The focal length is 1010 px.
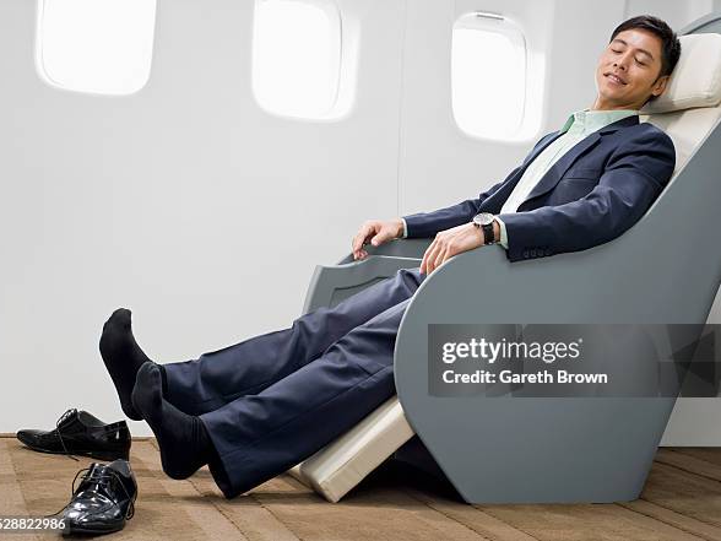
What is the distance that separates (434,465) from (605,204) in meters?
0.64

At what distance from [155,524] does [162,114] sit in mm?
1469

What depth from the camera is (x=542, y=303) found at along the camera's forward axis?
77.4 inches

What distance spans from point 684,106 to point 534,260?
2.10ft

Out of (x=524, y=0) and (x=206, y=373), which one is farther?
(x=524, y=0)

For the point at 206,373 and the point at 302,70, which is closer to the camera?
the point at 206,373

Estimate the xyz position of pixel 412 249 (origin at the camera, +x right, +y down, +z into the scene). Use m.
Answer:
(0.13, -0.05, 2.54)

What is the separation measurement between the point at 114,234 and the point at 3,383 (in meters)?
0.50

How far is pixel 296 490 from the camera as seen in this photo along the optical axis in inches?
81.8

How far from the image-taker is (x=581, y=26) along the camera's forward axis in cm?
332

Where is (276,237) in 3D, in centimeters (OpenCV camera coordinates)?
(-25, -10, 303)

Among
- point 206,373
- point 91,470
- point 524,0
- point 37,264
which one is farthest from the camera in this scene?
point 524,0

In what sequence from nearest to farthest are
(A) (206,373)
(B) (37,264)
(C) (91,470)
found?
(C) (91,470)
(A) (206,373)
(B) (37,264)

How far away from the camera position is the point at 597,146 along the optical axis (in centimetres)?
225

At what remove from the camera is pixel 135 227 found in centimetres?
287

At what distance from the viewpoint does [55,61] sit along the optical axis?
119 inches

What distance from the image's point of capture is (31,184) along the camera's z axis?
2.76m

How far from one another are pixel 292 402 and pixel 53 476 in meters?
0.59

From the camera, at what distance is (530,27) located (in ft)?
11.1

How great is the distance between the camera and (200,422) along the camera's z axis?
6.01ft

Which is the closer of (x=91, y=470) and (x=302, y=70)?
(x=91, y=470)

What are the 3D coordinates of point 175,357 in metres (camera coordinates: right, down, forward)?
(-0.54, 0.25, 2.94)

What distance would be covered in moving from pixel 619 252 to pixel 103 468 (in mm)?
1067
